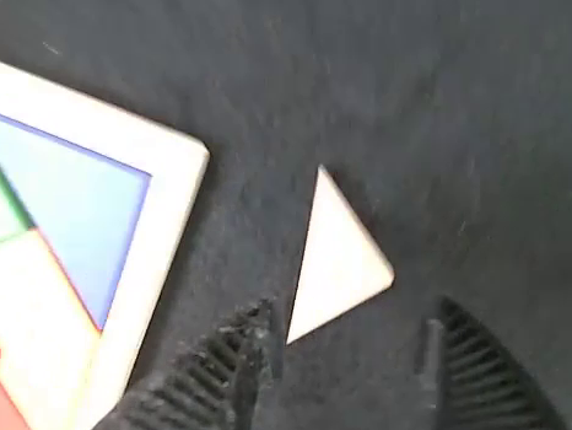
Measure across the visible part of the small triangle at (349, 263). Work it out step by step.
True size ≈ 2.6 cm
Opposite edges: (303, 255), (392, 271)
Size in the image = √((392 - 303)² + (271 - 255)²) = 90 px
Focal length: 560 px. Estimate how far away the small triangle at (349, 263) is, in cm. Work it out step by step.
Distance = focal length × true size / size in the image = 560 × 2.6 / 90 = 16.2 cm
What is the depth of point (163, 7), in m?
0.14
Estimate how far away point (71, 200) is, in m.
0.15
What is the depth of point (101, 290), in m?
0.15
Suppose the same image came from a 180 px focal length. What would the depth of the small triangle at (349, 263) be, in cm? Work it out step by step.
Distance = focal length × true size / size in the image = 180 × 2.6 / 90 = 5.2 cm
